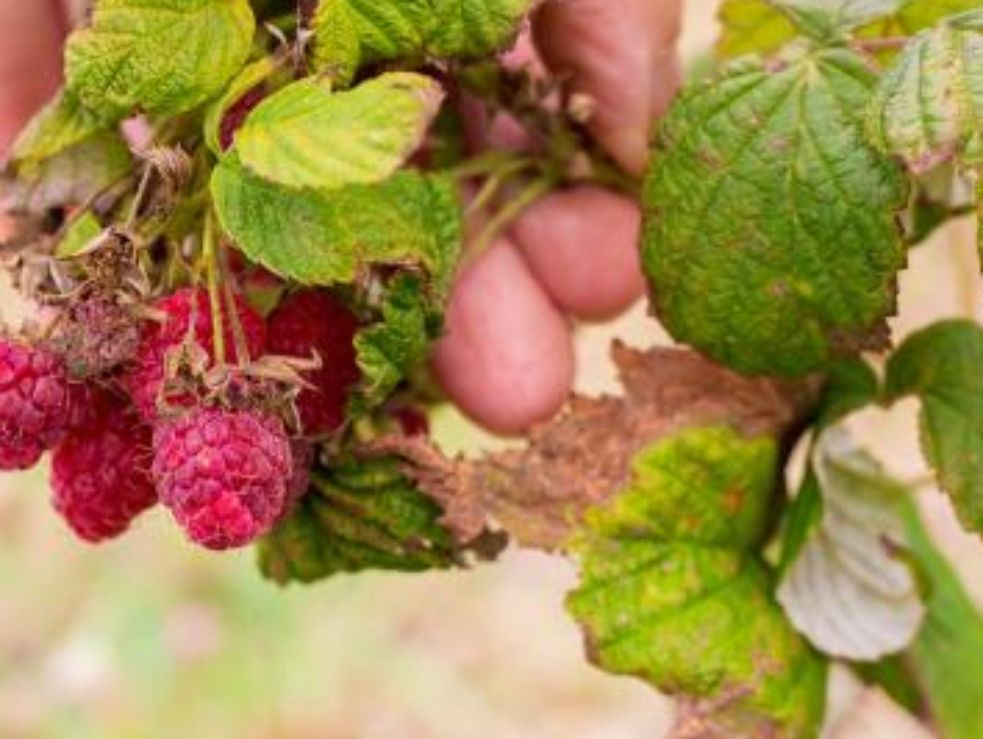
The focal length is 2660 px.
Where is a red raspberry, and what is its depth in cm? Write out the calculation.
Pixel: (223, 473)
Edge pixels: (187, 415), (259, 534)
Apparent span = sqrt((259 - 187)^2 + (534 - 415)^2) = 139 px
Actual span ≈ 1.7 cm
Distance = focal length * actual span / apparent span = 2660 * 1.7 / 139 = 32.5 cm
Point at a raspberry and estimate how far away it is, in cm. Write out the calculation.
Pixel: (326, 343)
Edge pixels: (306, 293), (331, 429)
Apparent span = sqrt((331 - 306)^2 + (429 - 293)^2) = 138 px
Actual span ≈ 1.8 cm
Distance = focal length * actual span / apparent span = 2660 * 1.8 / 138 = 34.7 cm
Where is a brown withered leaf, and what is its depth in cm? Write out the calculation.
Pixel: (598, 443)
Edge pixels: (442, 504), (809, 382)
Apparent span = sqrt((809 - 442)^2 + (504 - 382)^2) = 387 px
Actual span ≈ 5.4 cm
Distance = focal length * actual span / apparent span = 2660 * 5.4 / 387 = 37.1 cm
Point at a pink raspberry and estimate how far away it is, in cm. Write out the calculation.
Pixel: (104, 473)
Edge pixels: (84, 540), (126, 404)
Apparent span = sqrt((126 - 84)^2 + (540 - 404)^2) = 142 px
Actual span ≈ 1.9 cm
Distance = focal length * actual span / apparent span = 2660 * 1.9 / 142 = 35.6 cm
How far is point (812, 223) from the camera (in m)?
0.348
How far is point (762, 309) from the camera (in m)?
0.355
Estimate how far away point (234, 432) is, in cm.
32.5
